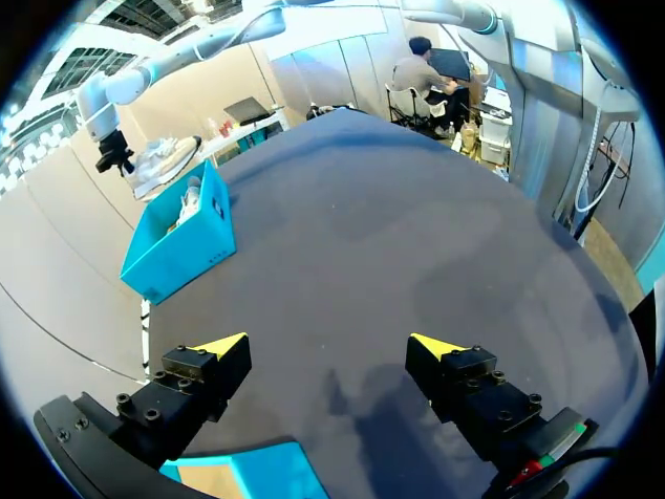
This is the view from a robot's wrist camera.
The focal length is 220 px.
The depth of point x=510, y=311 is 9.7 inches.
Looking at point x=205, y=210 and point x=230, y=74, the camera sits closer to point x=205, y=210.
The Euclidean distance from point x=227, y=325 to point x=480, y=344 measures 16.7 inches.
In camera coordinates, point x=462, y=171 has a depth of 18.0 inches.
As the crow flies, point x=510, y=311 to point x=163, y=308 is 29.0 inches.
For point x=163, y=308 versus point x=480, y=344, the deeper object is point x=163, y=308.
The depth at point x=227, y=325 is 14.3 inches.
